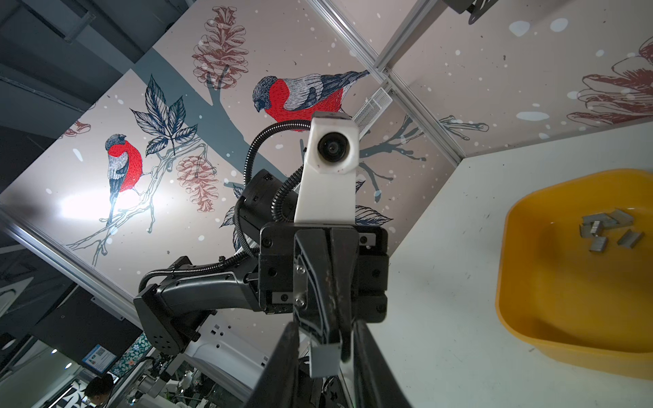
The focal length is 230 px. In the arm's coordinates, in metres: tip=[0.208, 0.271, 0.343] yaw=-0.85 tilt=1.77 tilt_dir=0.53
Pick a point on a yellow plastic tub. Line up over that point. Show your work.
Yellow plastic tub: pixel (574, 296)
Going straight down, the gripper lands at: (331, 339)
Error right in the image: about 0.162 m
Error up in the image: about 0.194 m
Image right, in the arm's axes = (cos(yaw), sin(yaw)) = (cos(-0.85), sin(-0.85)) = (0.660, -0.751)
Image up, in the arm's axes = (-sin(yaw), cos(yaw)) = (0.751, 0.660)
Move = error right * image right + error up * image up = 0.162 * (0.660, -0.751) + 0.194 * (0.751, 0.660) = (0.253, 0.006) m
Goal = tip + move = (0.208, 0.271) + (0.253, 0.006) = (0.461, 0.277) m
Length of the move = sqrt(0.253^2 + 0.006^2) = 0.253 m
Lined up already (within 0.02 m)? 0.253 >= 0.02, so no
